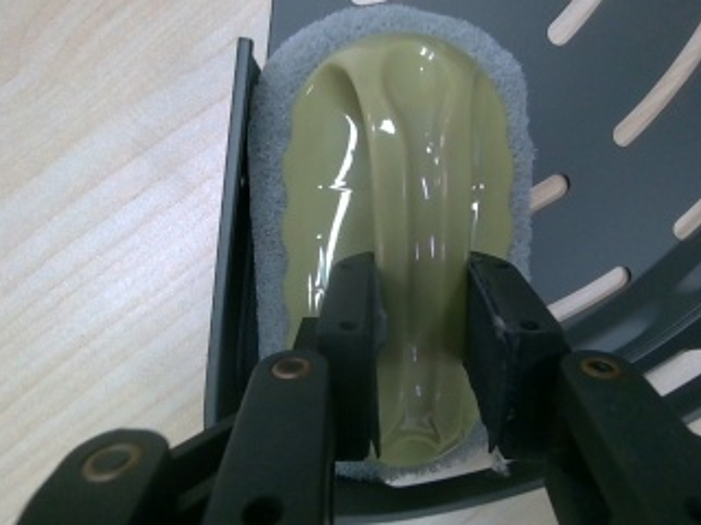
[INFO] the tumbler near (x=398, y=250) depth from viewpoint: no tumbler visible
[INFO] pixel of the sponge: (x=393, y=219)
